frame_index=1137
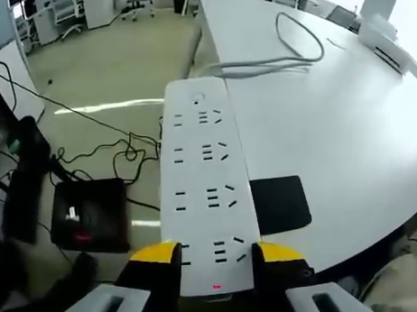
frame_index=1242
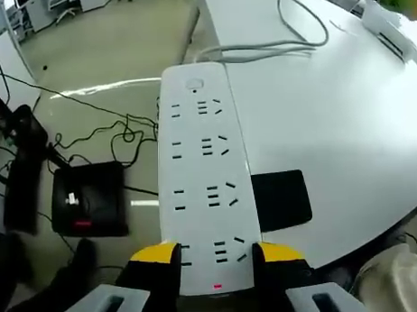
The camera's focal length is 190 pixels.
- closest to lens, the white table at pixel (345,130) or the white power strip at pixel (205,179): the white power strip
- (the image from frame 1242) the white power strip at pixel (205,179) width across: 7.2 cm
